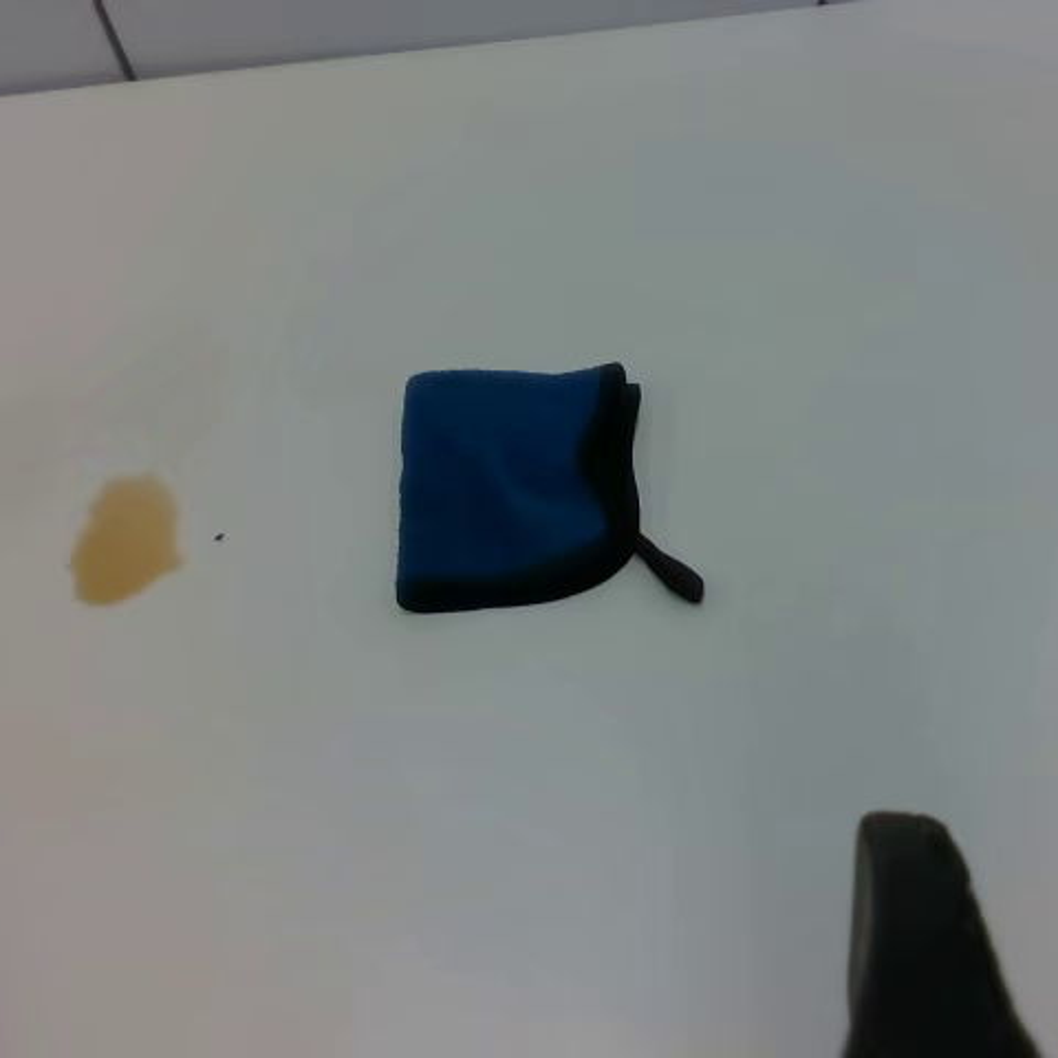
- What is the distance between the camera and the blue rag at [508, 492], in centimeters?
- Somewhere near 59.7 cm.
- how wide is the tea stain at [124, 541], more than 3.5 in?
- no
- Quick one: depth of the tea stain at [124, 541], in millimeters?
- Approximately 605 mm.
